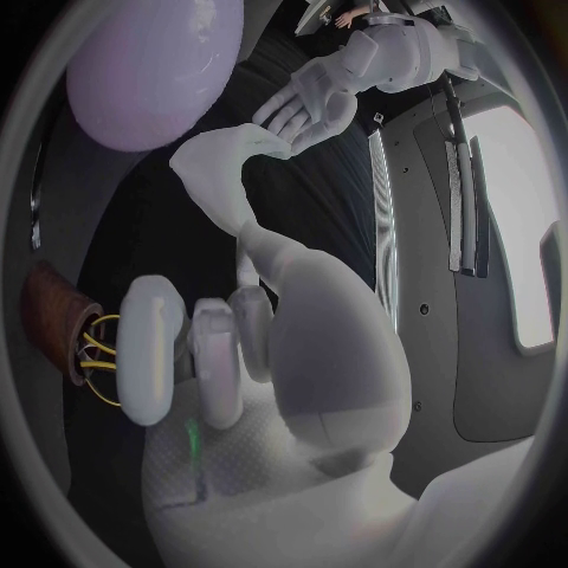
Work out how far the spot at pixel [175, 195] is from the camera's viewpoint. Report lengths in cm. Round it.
The camera is 51 centimeters from the spot at pixel [175, 195].

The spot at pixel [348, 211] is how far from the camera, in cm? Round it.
Looks like 123 centimeters.

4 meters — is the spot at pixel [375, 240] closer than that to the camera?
Yes

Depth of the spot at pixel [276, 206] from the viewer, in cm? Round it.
About 81 centimeters.

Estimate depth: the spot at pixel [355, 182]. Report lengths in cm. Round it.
Close to 139 centimeters.

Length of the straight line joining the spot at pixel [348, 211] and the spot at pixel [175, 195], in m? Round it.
approx 1.24 meters

